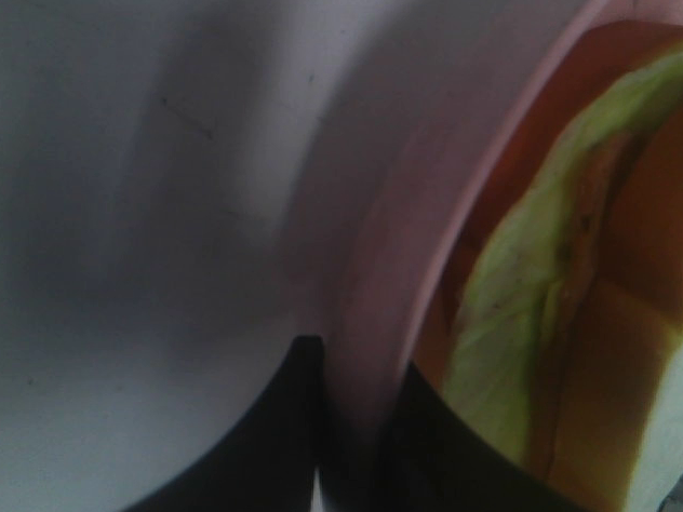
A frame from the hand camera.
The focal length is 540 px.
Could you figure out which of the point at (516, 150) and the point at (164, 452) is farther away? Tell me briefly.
Farther: the point at (164, 452)

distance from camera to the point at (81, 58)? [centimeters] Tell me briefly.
10.7 cm.

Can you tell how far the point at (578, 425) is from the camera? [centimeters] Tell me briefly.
I'd say 11.7 cm.

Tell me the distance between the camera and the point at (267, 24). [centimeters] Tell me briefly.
About 12.8 cm.

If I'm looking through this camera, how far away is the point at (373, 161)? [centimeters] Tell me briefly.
I'd estimate 15.9 cm.

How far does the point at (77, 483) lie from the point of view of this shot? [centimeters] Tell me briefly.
That's 13.5 cm.

